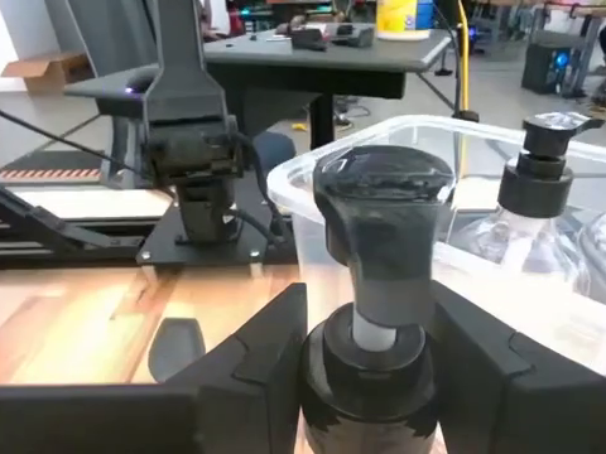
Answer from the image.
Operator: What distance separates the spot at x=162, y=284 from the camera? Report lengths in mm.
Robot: Somewhere near 405 millimetres.
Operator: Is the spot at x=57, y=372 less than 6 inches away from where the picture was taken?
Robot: no
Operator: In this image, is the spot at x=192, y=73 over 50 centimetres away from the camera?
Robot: no
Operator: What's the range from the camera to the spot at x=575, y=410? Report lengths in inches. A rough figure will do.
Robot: Somewhere near 2 inches.
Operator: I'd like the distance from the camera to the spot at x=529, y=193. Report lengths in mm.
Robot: I'd say 184 millimetres.
